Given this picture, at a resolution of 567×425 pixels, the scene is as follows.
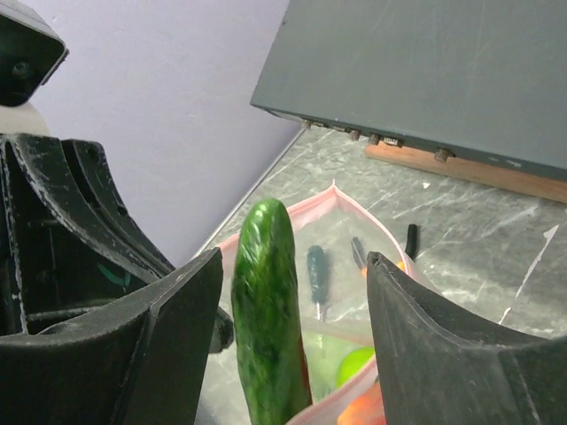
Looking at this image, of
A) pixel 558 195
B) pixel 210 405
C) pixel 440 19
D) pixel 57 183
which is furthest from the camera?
pixel 210 405

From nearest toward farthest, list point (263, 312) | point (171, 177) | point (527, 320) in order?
point (263, 312) < point (527, 320) < point (171, 177)

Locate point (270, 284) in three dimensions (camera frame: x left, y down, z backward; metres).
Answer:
(0.005, 0.027, -0.145)

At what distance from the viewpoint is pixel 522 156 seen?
0.233 metres

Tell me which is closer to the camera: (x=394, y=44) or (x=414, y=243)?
(x=394, y=44)

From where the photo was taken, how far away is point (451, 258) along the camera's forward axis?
464 mm

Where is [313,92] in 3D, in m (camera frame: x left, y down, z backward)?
(-0.030, -0.119, -0.379)

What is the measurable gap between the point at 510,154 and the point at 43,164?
25.8 centimetres

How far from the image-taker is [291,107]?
0.397 m

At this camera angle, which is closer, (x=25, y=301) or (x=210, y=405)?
(x=25, y=301)

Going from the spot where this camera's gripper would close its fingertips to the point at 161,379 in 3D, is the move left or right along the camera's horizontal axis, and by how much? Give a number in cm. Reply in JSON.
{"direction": "left", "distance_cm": 3.2}

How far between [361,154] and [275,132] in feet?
0.785

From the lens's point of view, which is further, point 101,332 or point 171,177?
point 171,177

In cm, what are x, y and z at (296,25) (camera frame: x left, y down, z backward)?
(-1.4, -20.5, -41.8)

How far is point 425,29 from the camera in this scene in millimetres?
303

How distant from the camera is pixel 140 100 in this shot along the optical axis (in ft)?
2.170

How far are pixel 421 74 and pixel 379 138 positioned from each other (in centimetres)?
6.4

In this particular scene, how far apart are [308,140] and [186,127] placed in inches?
9.35

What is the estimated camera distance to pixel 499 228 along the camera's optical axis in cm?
45.2

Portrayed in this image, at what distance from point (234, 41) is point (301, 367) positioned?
2.273 ft

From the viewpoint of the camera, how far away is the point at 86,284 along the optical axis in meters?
0.172

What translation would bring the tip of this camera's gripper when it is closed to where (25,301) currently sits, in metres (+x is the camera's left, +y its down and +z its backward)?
(0.109, 0.018, -0.013)

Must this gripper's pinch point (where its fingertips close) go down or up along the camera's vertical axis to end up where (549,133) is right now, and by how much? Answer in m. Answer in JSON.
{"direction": "up", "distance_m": 0.067}

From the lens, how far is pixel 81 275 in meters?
0.172

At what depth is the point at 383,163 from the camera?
0.626 meters

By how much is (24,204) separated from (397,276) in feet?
0.499

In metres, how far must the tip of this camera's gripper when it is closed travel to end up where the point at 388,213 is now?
0.438
